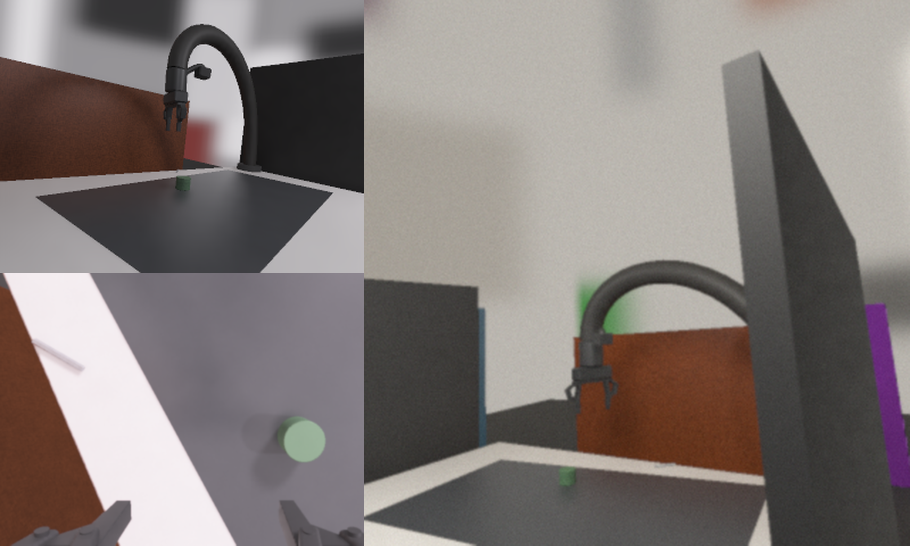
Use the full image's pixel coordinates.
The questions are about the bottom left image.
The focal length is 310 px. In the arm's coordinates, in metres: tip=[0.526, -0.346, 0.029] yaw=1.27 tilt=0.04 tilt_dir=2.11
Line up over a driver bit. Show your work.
Driver bit: at (58, 354)
Going straight down, the gripper lands at: (211, 447)
Gap right in the picture: about -0.120 m
Gap up in the picture: about 0.075 m
Picture right, in the arm's axes = (cos(yaw), sin(yaw)) = (cos(1.27), sin(1.27)) = (0.296, 0.955)
Picture up, in the arm's axes = (-sin(yaw), cos(yaw)) = (-0.955, 0.296)
Move = gap right * picture right + gap up * picture up = -0.120 * (0.296, 0.955) + 0.075 * (-0.955, 0.296) = (-0.107, -0.092) m
Target = tip + move = (0.526, -0.346) + (-0.107, -0.092) = (0.419, -0.438) m
Length of the move = sqrt((-0.107)^2 + (-0.092)^2) = 0.141 m
Lined up before the move (within 0.02 m)? 0.141 >= 0.02, so no
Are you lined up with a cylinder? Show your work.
Cylinder: at (301, 439)
Going straight down, the gripper lands at: (211, 447)
Gap right in the picture: about 0.067 m
Gap up in the picture: about 0.011 m
Picture right, in the arm's axes = (cos(yaw), sin(yaw)) = (cos(1.27), sin(1.27)) = (0.296, 0.955)
Picture up, in the arm's axes = (-sin(yaw), cos(yaw)) = (-0.955, 0.296)
Move = gap right * picture right + gap up * picture up = 0.067 * (0.296, 0.955) + 0.011 * (-0.955, 0.296) = (0.009, 0.067) m
Target = tip + move = (0.526, -0.346) + (0.009, 0.067) = (0.535, -0.279) m
Length of the move = sqrt(0.009^2 + 0.067^2) = 0.068 m
Lined up (within 0.02 m)? 0.068 >= 0.02, so no
